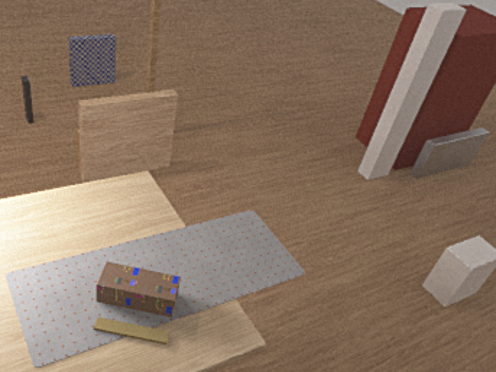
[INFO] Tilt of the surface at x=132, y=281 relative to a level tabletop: 0 deg
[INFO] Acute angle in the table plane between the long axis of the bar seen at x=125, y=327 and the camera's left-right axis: 5 deg
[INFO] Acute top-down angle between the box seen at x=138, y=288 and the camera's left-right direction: 5 deg
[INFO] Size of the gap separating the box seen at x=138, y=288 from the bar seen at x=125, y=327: 3.8 centimeters
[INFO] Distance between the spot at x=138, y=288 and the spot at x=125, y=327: 7.8 centimeters
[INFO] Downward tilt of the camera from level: 37 deg
